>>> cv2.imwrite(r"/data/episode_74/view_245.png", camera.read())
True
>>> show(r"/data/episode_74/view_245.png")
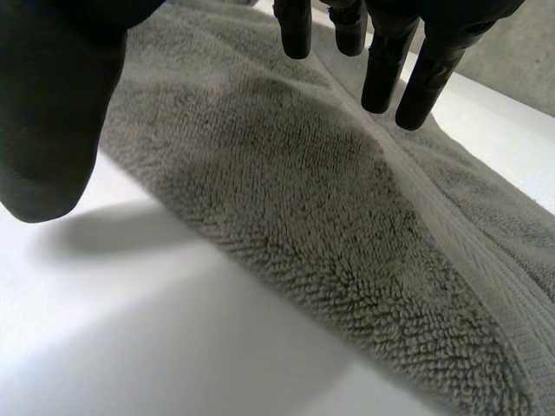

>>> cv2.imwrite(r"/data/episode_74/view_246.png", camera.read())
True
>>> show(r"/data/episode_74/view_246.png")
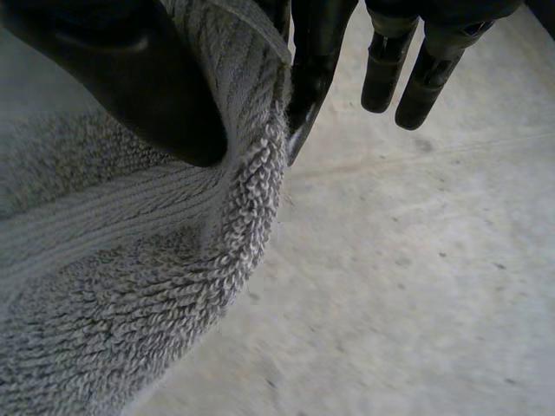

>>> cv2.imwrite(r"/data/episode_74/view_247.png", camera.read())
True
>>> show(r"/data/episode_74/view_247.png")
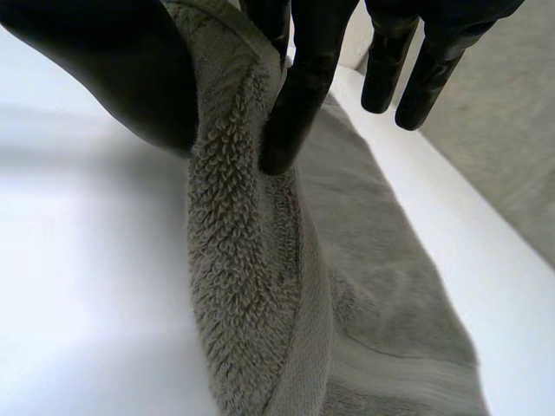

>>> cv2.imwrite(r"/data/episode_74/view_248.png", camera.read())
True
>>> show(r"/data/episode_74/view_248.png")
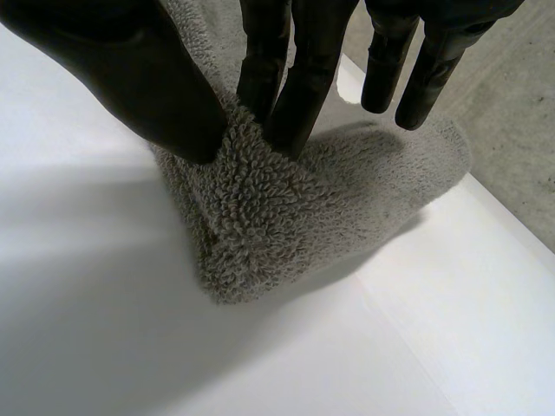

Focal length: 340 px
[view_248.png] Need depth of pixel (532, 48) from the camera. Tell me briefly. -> It's roughly 54.7 cm from the lens.
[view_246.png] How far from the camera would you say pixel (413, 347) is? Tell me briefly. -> Looks like 53.3 cm.
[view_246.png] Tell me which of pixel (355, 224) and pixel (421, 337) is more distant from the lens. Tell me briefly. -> The more distant is pixel (355, 224).
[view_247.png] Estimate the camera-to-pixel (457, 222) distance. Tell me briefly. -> 55.0 cm, roughly.
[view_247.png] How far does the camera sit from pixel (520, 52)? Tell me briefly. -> Close to 65.5 cm.
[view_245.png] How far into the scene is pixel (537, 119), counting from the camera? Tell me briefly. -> Pixel (537, 119) sits about 46.3 cm away.
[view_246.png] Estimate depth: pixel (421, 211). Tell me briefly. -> Roughly 65.9 cm from the viewpoint.
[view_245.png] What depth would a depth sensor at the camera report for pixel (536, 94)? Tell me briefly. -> Close to 49.7 cm.
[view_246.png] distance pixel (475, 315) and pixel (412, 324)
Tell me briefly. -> My estimate is 11.8 cm.
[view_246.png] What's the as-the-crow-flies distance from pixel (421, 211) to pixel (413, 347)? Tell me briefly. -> Best guess: 25.7 cm.
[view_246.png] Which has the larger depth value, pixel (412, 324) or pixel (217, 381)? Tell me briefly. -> pixel (412, 324)
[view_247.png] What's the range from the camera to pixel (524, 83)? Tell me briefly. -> 64.8 cm.
